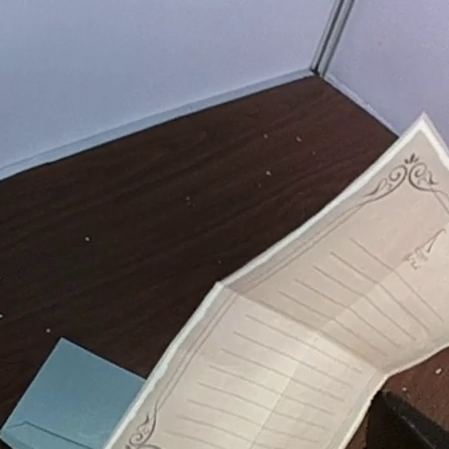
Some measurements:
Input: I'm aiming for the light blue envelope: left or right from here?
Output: left
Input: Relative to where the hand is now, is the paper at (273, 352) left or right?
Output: right
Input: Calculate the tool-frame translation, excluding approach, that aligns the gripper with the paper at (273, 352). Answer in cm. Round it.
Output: right 6 cm / down 11 cm
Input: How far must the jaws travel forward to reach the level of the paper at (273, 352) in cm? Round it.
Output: 13 cm
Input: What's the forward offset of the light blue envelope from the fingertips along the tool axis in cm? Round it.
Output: 19 cm
